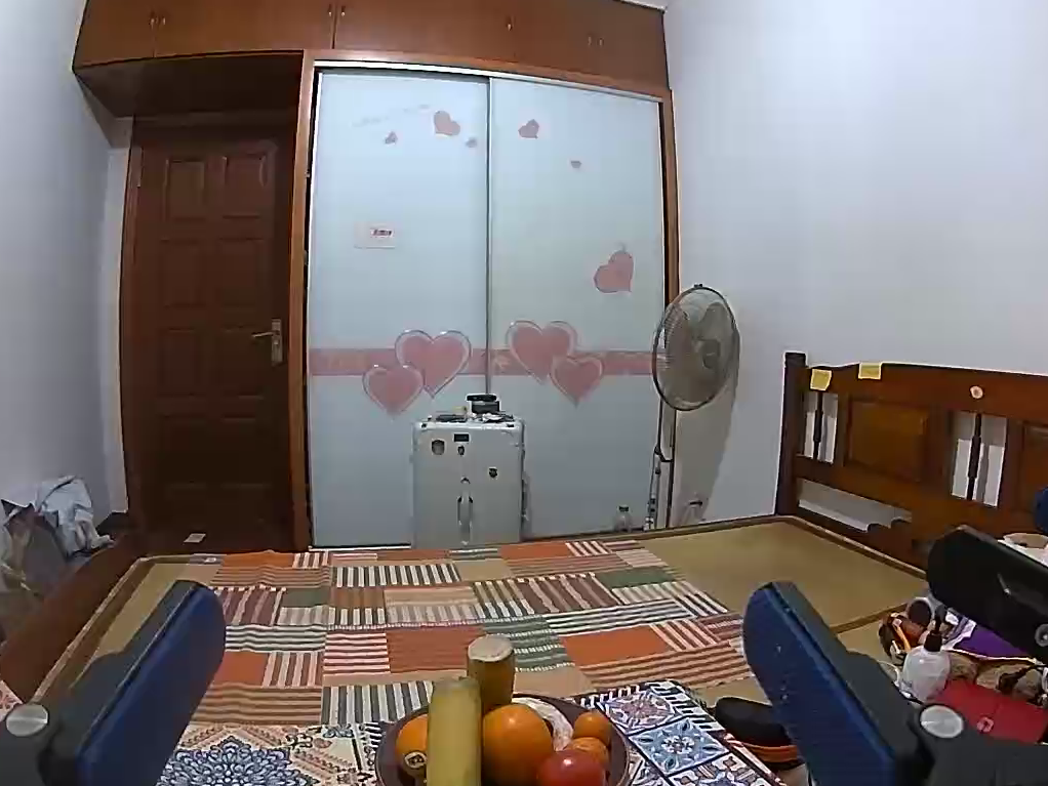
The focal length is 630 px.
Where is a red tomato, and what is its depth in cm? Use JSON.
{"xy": [570, 782], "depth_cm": 36.0}
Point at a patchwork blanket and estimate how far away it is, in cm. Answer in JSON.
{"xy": [443, 618], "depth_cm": 116.4}
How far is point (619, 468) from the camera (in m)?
2.56
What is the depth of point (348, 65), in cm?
215.1
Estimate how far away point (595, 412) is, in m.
2.52
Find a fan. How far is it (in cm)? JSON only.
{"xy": [695, 352], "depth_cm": 202.4}
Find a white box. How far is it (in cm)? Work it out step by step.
Pixel: (471, 480)
Endpoints: (413, 482), (522, 483)
Apparent size = √((522 − 413)² + (483 − 482)²) = 109 px
True size ≈ 35.9 cm
Depth = focal length × true size ÷ apparent size = 630 × 35.9 ÷ 109 = 207.5 cm
